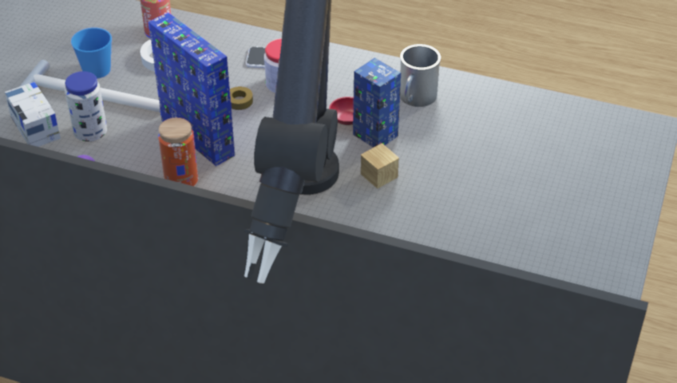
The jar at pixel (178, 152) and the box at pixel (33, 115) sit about 0.36 meters from each other.
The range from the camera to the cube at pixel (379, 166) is 2.44 meters.
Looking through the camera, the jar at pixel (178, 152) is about 2.39 meters away.
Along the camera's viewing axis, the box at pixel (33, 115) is 2.53 meters out.
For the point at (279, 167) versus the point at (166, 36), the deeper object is the point at (166, 36).
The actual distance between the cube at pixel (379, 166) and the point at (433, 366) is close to 0.42 meters.
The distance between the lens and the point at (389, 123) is 2.54 meters.
